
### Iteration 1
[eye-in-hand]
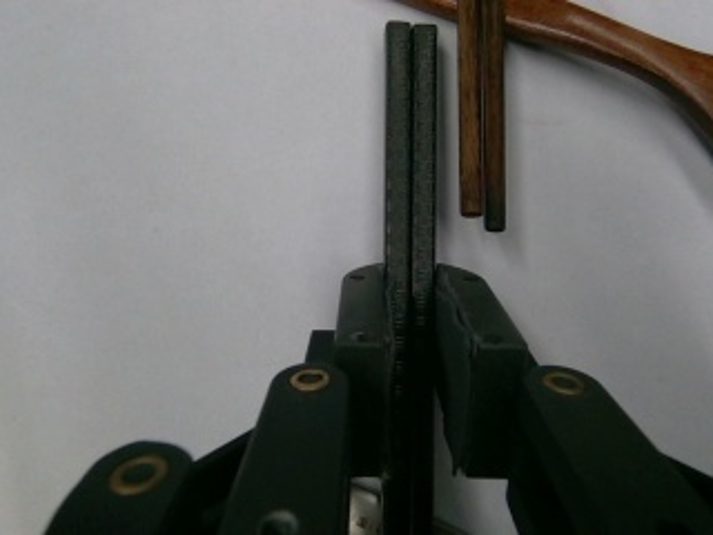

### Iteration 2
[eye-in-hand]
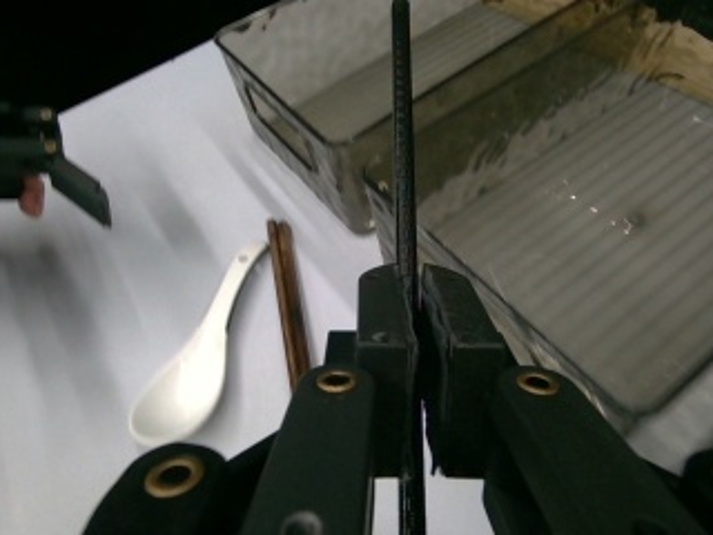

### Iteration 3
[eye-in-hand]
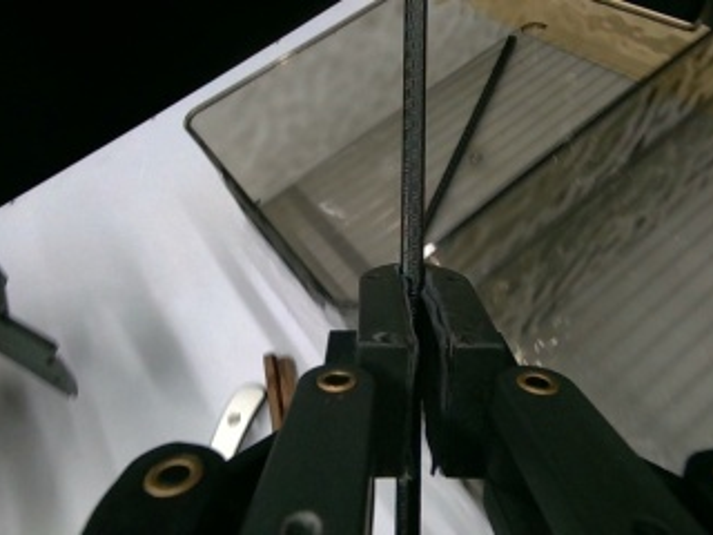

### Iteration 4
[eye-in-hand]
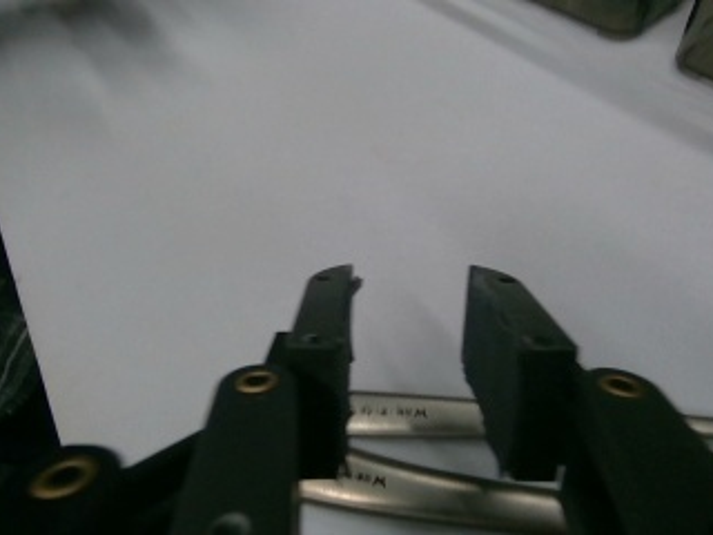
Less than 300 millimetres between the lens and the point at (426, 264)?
yes
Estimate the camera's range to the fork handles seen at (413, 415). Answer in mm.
133 millimetres from the camera.
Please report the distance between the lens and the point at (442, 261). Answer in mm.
Roughly 161 millimetres.
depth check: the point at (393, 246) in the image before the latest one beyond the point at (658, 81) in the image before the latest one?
yes
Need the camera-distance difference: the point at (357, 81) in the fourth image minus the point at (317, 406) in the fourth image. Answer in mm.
by 151 millimetres
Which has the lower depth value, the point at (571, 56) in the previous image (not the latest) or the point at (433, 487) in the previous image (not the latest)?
Going with the point at (433, 487) in the previous image (not the latest).
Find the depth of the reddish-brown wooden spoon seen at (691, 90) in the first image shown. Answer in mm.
Roughly 103 millimetres from the viewpoint.
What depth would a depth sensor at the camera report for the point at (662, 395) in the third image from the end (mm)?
215 millimetres from the camera.
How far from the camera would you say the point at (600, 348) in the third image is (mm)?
212 millimetres, roughly.
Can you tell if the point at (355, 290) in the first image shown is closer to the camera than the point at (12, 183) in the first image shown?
yes
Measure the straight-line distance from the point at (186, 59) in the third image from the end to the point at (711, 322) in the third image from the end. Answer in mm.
Straight line: 474 millimetres.
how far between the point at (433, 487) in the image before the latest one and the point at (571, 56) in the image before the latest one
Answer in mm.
They're about 284 millimetres apart.
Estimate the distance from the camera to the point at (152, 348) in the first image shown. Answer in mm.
112 millimetres or so.
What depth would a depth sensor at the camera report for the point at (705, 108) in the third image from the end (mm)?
314 millimetres.
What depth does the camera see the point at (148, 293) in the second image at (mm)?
308 millimetres.
